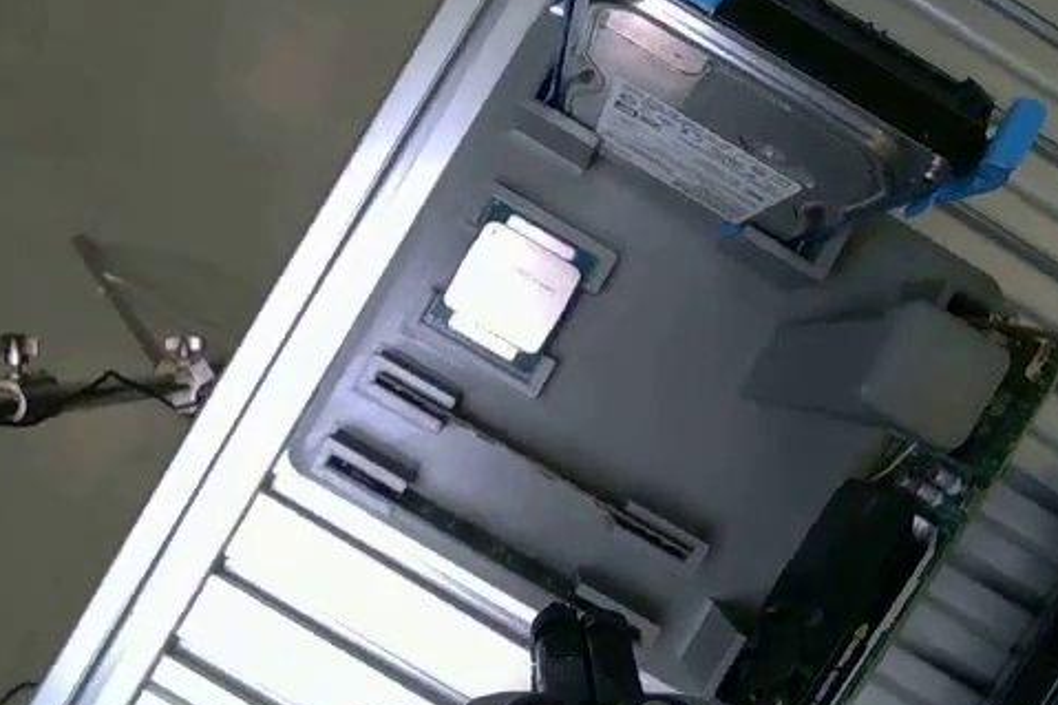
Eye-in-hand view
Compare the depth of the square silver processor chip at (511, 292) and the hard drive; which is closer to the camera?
the hard drive
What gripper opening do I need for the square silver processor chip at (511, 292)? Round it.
4 cm
